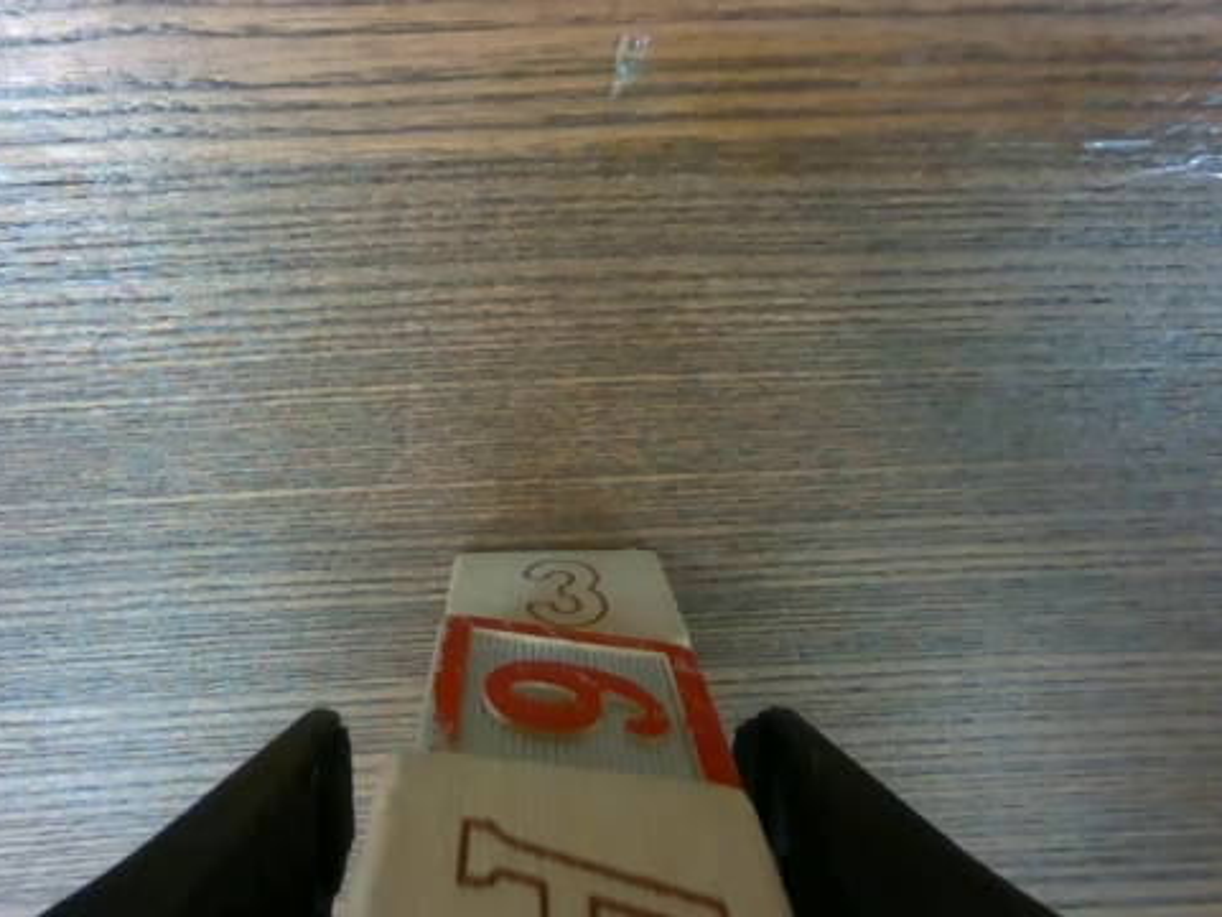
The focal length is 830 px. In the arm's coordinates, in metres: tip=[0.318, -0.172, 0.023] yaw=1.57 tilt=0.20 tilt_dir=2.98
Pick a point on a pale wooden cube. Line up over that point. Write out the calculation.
Pale wooden cube: pixel (512, 839)
Where the gripper would land: (543, 619)
Offset right in the image: about -0.003 m
Offset up in the image: about 0.016 m, after correcting for the viewing angle (in raw pixels, the point is below the landing spot)
Image right, in the arm's axes = (cos(yaw), sin(yaw)) = (cos(1.57), sin(1.57)) = (0.001, 1.000)
Image up, in the arm's axes = (-sin(yaw), cos(yaw)) = (-1.000, 0.001)
Move = offset right * image right + offset up * image up = -0.003 * (0.001, 1.000) + 0.016 * (-1.000, 0.001) = (-0.016, -0.003) m
New position = tip + move = (0.318, -0.172) + (-0.016, -0.003) = (0.302, -0.175) m
Distance to move = sqrt((-0.016)^2 + (-0.003)^2) = 0.016 m
Already lined up (within 0.02 m)? 0.016 < 0.02, so yes
